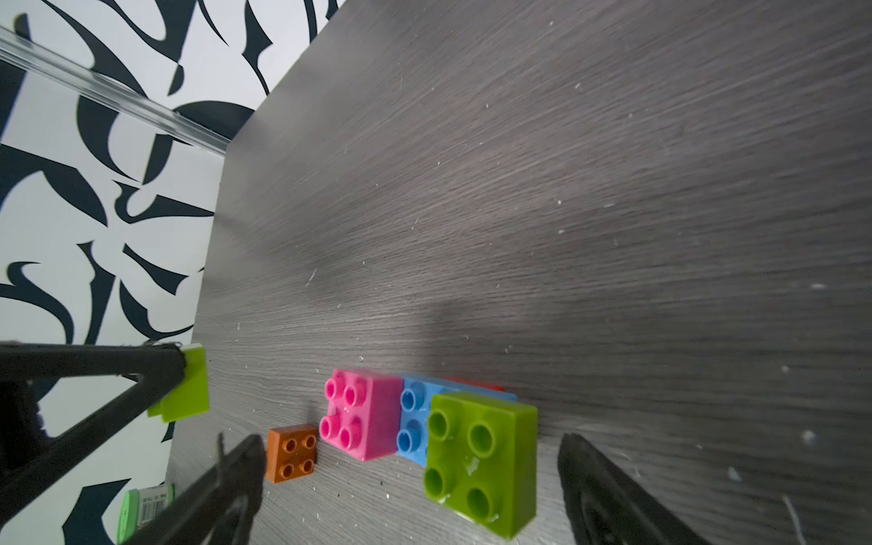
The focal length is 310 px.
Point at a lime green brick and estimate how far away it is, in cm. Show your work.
Position in the image: (479, 473)
Edge pixels: (427, 461), (536, 468)
Size in the image = √((536 - 427)² + (468 - 461)²) = 109 px
Actual size ≈ 3.4 cm
Distance = focal length · actual size / size in the image = 310 · 3.4 / 109 = 9.7 cm
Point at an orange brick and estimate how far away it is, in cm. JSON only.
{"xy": [292, 441], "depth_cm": 23.5}
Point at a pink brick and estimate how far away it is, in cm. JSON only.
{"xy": [359, 426], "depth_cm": 13.0}
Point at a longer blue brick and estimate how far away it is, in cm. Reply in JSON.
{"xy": [422, 387], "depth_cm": 12.6}
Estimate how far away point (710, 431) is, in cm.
10.0
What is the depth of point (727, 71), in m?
0.114
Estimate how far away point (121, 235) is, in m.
0.582
